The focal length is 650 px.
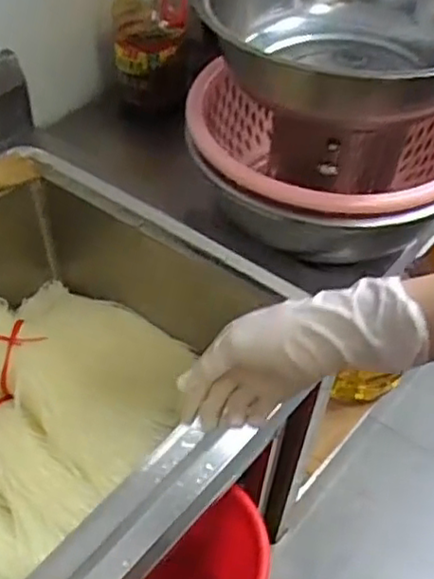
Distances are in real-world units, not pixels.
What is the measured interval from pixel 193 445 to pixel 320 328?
242mm

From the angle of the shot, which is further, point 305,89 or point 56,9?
point 56,9

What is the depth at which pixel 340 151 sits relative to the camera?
0.79 metres

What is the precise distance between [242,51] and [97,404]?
48.3 cm

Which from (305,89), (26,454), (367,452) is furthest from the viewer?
(367,452)

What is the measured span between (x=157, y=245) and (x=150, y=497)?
0.36 meters

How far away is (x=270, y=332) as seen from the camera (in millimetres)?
470

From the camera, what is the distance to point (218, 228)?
0.90m

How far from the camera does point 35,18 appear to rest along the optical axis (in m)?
1.00

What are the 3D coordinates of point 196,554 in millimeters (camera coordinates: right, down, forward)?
(-32, 423, 997)

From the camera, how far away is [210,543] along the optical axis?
3.316 feet

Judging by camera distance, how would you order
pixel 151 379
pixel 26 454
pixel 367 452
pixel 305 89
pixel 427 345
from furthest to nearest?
1. pixel 367 452
2. pixel 151 379
3. pixel 26 454
4. pixel 305 89
5. pixel 427 345

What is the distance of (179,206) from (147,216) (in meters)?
0.05

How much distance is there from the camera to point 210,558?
1005 mm

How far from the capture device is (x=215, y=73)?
0.86 m

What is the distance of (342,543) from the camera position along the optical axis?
53.26 inches

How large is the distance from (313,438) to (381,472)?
7.57 inches

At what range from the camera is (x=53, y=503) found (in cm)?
80.6

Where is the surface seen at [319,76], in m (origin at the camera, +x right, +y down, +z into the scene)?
(0.098, -0.205, 0.671)

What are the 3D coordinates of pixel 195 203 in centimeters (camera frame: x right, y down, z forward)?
(-3.1, -11.4, 90.3)

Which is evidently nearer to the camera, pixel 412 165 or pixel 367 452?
pixel 412 165

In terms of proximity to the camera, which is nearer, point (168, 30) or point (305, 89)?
point (305, 89)

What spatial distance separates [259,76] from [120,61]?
40.6 centimetres
